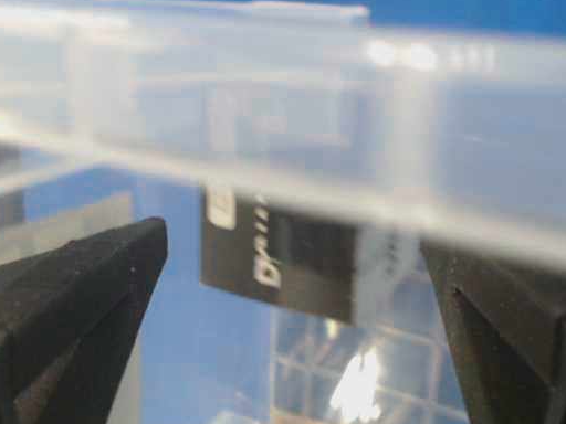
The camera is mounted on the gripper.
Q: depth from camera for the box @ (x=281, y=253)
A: Approx. 18.0 centimeters.
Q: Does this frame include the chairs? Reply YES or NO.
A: NO.
